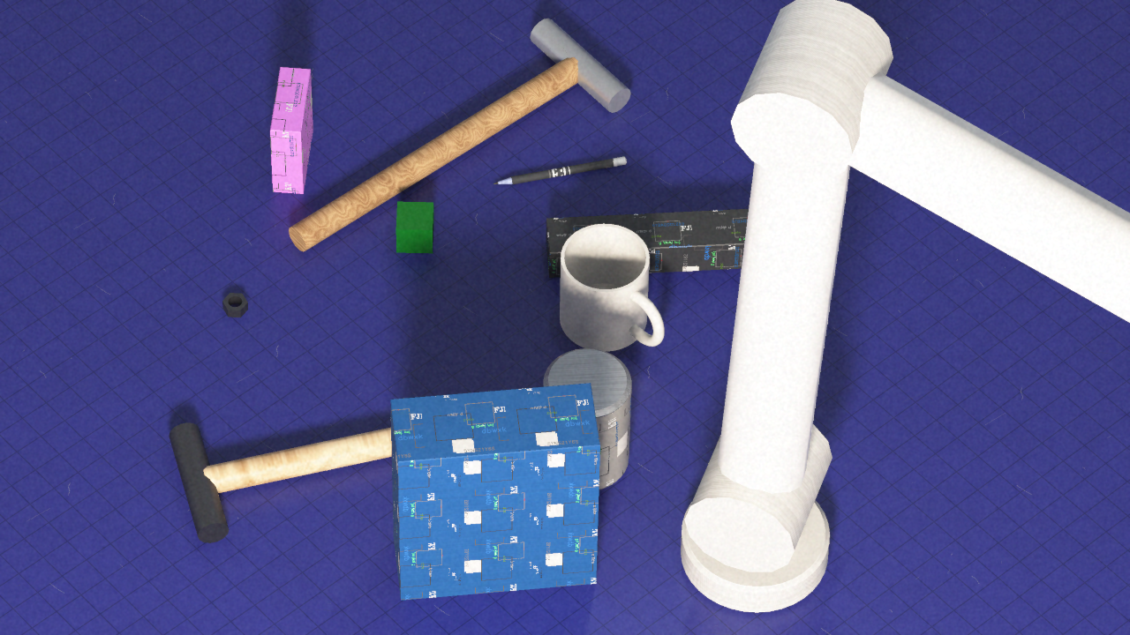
Let's figure out how wide the box at (495,490) is.
A: 0.3 feet
B: 0.6 feet
Answer: B
Give me the range from the camera to the pen at (563,171).
A: 29.4 feet
B: 7.6 feet
C: 3.9 feet
D: 14.9 feet
Answer: D
So how far away from us is the cube at (415,227) in this picture?
A: 4.0 feet
B: 28.1 feet
C: 7.7 feet
D: 14.7 feet
Answer: D
